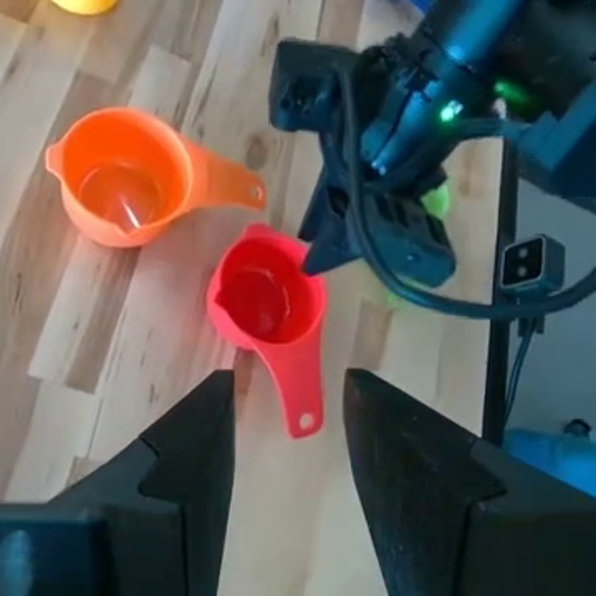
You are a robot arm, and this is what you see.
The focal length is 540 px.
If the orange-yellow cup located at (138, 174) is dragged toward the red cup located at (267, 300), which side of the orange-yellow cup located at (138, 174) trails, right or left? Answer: left
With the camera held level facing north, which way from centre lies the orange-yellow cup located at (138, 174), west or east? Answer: west
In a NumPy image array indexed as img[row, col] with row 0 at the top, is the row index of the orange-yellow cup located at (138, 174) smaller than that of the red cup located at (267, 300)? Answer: yes
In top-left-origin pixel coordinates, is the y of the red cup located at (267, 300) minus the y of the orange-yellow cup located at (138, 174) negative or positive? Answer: positive
